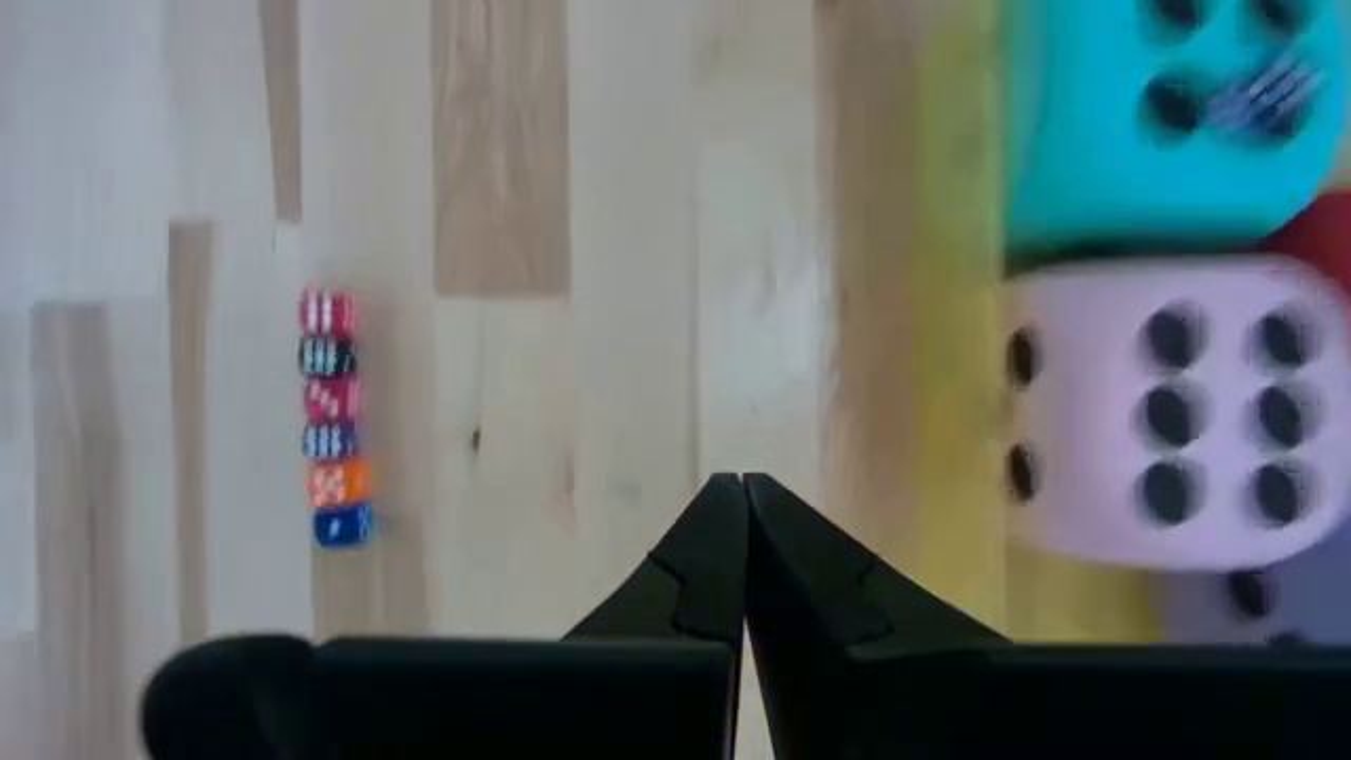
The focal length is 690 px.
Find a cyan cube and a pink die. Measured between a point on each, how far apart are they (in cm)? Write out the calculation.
Cyan cube: at (1174, 96), depth ≈ 16.8 cm
Pink die: at (1178, 450), depth ≈ 17.0 cm
Difference across the image ≈ 8.8 cm
Depth difference = 17.0 - 16.8 = 0.2 cm
Total distance = sqrt(difference across the image^2 + depth difference^2) = sqrt(8.8^2 + 0.2^2) = 8.8 cm
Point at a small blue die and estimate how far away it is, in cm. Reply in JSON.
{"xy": [345, 526], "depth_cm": 22.1}
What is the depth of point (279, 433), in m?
0.231
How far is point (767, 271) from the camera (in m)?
0.244
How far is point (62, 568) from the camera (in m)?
0.225
